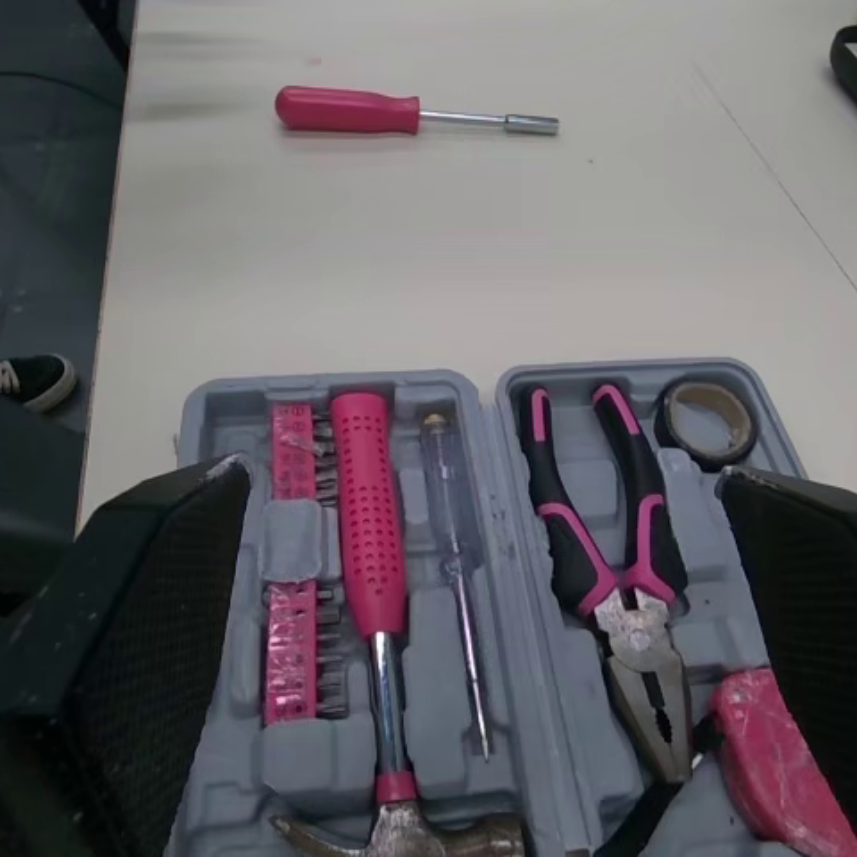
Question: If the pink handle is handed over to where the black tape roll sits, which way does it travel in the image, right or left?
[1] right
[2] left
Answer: 1

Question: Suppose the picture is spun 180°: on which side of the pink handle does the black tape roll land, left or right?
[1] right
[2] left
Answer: 2

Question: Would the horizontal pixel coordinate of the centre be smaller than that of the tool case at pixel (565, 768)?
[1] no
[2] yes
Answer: 2

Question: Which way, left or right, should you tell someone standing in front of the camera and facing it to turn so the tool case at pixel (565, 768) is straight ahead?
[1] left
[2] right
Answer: 1

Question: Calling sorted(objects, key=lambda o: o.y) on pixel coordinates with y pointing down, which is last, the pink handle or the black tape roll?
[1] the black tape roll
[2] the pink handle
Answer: 1

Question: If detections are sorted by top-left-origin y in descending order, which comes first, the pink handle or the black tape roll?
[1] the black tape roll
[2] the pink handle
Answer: 1

